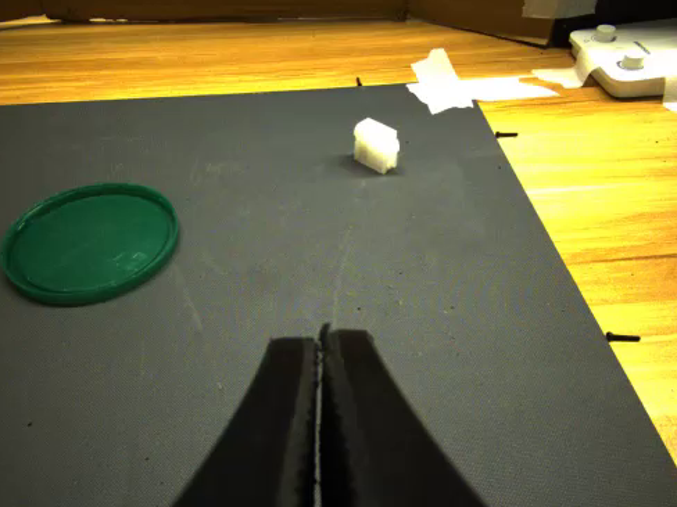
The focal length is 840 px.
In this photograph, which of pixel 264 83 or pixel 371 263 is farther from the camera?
pixel 264 83

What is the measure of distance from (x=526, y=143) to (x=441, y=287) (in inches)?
5.18

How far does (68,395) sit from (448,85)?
297mm

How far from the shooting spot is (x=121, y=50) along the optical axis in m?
0.553

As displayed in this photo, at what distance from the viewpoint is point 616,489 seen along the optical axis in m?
0.276

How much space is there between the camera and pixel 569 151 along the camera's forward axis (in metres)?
0.439

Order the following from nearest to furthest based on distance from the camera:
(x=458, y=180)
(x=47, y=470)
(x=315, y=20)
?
(x=47, y=470), (x=458, y=180), (x=315, y=20)

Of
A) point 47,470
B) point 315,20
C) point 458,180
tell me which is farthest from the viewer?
point 315,20

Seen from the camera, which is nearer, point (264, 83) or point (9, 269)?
point (9, 269)

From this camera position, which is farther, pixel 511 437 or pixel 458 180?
pixel 458 180

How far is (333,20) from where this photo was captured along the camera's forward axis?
585 millimetres

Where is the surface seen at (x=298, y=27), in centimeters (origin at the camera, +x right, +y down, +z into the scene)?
(-2.7, -15.2, 57.2)

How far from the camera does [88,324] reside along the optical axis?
0.335 m

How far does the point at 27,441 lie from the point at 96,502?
37 mm

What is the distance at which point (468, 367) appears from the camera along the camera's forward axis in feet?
1.042

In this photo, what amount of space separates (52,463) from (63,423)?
0.017m

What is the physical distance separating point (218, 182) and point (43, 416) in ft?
0.484

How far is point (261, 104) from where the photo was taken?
0.464 m

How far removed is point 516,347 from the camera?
326mm

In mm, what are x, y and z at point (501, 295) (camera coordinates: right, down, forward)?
(66, 17, 345)

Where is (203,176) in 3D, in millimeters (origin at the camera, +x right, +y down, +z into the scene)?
(-66, -37, 409)

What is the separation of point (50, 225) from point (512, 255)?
210 mm

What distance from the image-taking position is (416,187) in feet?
1.306
